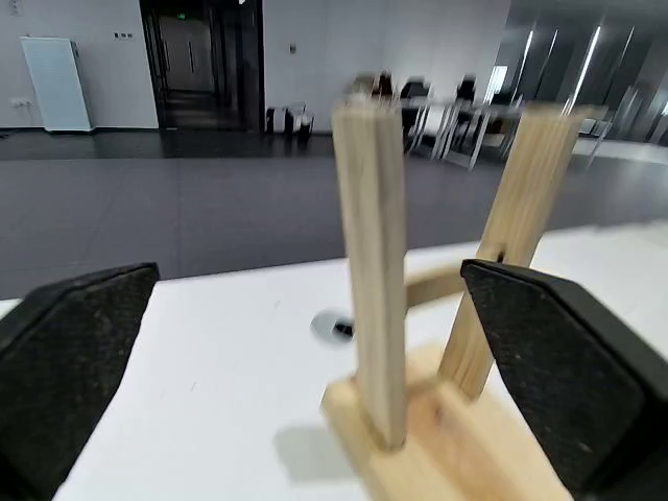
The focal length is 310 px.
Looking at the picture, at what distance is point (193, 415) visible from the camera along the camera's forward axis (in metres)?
0.27

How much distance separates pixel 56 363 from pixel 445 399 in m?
0.28

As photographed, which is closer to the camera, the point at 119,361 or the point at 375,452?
the point at 119,361

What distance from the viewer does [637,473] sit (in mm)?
46

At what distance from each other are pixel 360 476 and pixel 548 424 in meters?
0.21

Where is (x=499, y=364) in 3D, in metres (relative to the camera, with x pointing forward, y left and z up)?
(0.081, -0.042, -0.025)

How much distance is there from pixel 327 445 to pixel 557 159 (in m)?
0.25

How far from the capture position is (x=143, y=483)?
0.22 meters

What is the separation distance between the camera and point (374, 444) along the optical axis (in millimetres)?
239

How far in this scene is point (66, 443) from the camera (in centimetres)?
6.3

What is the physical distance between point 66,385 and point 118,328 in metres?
0.02

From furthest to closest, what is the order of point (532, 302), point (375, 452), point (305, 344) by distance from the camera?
point (305, 344), point (375, 452), point (532, 302)

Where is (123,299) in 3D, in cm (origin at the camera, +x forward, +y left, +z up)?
(8.1, 5.4, -0.8)

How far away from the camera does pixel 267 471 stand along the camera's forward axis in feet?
0.76

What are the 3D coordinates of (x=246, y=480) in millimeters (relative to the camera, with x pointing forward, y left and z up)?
(226, 62, -153)

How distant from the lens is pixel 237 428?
258 mm

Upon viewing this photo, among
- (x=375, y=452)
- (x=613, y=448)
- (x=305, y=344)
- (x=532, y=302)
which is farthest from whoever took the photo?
(x=305, y=344)

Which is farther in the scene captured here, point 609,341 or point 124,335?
point 124,335

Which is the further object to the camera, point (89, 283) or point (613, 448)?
point (89, 283)

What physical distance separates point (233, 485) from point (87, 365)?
0.667 ft

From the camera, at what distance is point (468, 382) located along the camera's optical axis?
0.884 ft

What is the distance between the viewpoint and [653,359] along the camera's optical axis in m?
0.05
